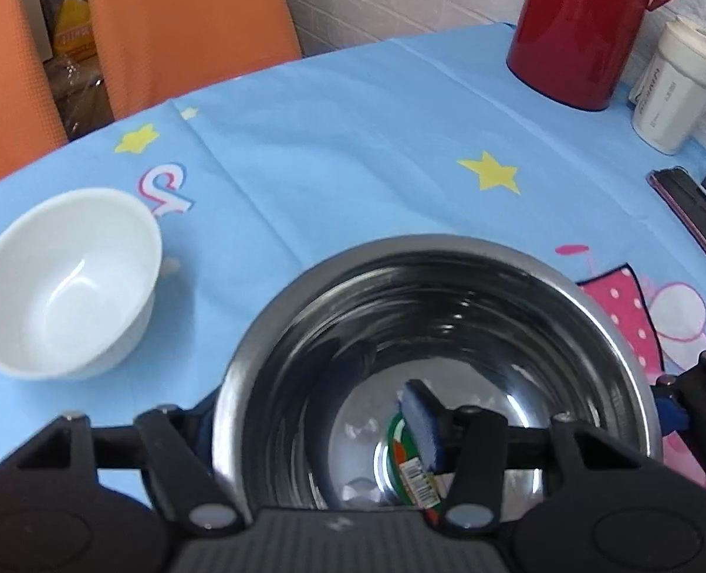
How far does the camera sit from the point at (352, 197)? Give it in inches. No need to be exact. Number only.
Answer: 11
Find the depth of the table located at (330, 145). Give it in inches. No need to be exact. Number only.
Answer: 12
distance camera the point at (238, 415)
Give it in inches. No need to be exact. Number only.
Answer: 4
